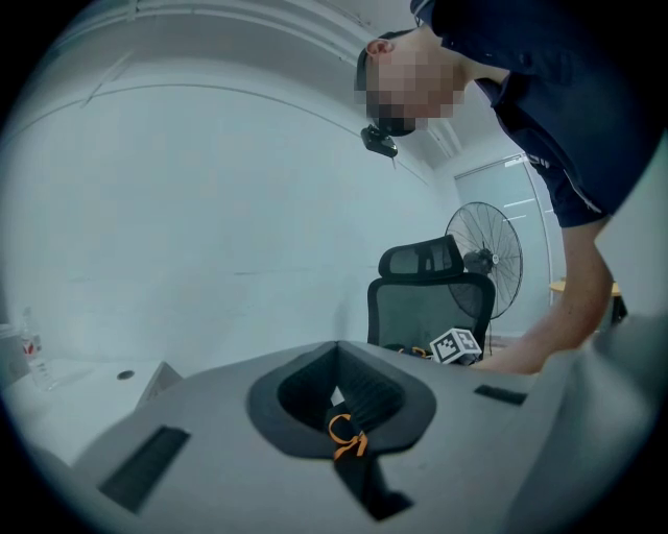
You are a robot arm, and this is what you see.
Looking at this photo, what's the depth of the spot at 266,256?
=> 63.0 centimeters
Looking at this photo, what's the depth of the spot at 390,196?
=> 120.3 centimeters
Looking at this photo, what's the depth of the spot at 460,150?
=> 169.7 centimeters
